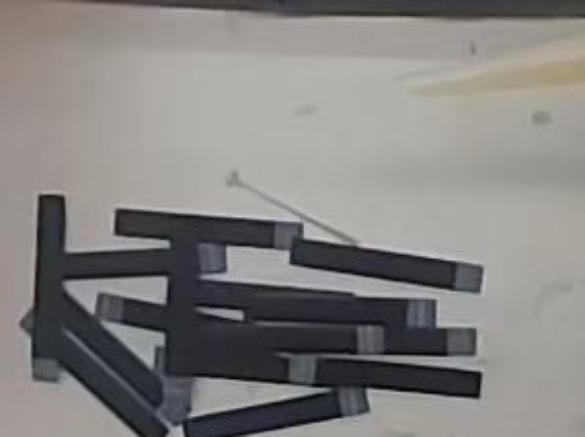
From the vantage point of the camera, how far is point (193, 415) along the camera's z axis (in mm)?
381

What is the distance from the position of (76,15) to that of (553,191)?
0.521ft

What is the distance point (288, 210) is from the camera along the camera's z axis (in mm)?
372

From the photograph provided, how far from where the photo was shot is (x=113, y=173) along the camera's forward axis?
0.381 metres

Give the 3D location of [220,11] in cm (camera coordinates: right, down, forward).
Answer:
(-2.2, -6.4, 36.7)

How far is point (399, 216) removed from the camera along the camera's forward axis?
1.202 ft

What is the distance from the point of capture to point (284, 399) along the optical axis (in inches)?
14.73

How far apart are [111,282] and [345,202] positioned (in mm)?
81

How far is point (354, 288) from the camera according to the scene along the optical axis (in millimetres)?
369

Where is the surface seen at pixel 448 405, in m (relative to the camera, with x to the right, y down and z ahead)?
(0.049, 0.059, 0.365)

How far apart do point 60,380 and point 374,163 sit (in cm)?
12.6

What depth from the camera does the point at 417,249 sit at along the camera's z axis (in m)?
0.366

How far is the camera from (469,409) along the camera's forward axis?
0.364m

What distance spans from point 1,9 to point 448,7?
0.140 metres

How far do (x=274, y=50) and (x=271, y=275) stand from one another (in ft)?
0.233

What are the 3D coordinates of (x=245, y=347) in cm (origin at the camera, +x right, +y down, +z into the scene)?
(-1.5, 4.1, 37.4)

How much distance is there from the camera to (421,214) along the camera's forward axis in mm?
365

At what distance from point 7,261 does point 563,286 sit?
18.0cm
